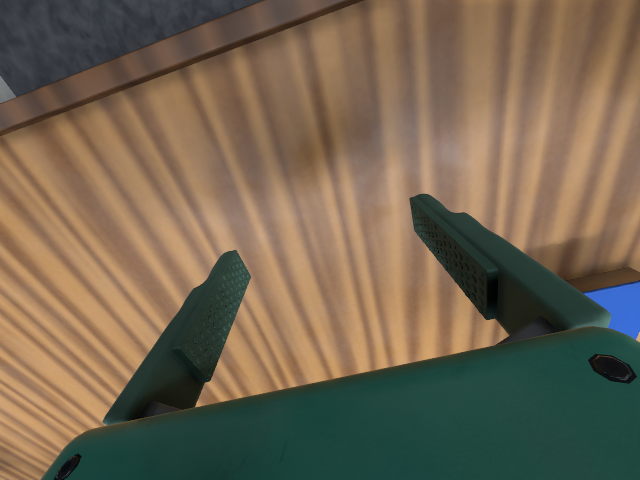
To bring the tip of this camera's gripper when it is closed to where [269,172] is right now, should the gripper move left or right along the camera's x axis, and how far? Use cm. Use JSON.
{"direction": "left", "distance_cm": 4.5}

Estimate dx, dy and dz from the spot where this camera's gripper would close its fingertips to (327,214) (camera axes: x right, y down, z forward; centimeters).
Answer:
(0.5, -2.4, 7.8)

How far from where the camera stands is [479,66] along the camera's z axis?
0.172 meters

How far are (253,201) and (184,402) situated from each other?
0.160 m

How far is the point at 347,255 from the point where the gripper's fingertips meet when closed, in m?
0.103

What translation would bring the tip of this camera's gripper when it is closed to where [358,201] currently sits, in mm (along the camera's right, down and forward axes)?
(32, -35, 72)

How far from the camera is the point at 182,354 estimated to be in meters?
0.089

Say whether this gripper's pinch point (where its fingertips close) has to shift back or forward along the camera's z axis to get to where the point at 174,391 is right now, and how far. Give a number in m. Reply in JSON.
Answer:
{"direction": "back", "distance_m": 0.062}

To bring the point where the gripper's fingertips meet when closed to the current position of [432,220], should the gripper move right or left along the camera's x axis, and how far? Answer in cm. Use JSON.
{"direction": "right", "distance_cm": 4.7}

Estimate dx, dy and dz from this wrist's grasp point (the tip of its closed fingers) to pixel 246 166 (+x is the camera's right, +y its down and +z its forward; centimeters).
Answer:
(-6.3, -6.2, 5.7)

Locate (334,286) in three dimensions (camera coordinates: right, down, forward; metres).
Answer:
(0.016, 0.050, 0.264)

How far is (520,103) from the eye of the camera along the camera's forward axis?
0.183 metres

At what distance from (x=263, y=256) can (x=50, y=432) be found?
0.512 metres

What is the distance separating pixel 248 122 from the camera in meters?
0.187

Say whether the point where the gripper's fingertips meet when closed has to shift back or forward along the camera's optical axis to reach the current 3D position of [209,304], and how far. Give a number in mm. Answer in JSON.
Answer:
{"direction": "back", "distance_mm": 36}

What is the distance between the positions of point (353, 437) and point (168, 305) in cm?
29.8

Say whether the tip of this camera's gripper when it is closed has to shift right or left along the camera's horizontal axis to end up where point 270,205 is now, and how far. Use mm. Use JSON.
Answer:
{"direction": "left", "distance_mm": 47}

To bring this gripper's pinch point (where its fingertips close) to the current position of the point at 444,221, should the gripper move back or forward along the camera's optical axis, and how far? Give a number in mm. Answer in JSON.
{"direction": "back", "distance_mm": 43}

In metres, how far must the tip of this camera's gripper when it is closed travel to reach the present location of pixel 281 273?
0.122

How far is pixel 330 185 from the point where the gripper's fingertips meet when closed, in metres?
0.081
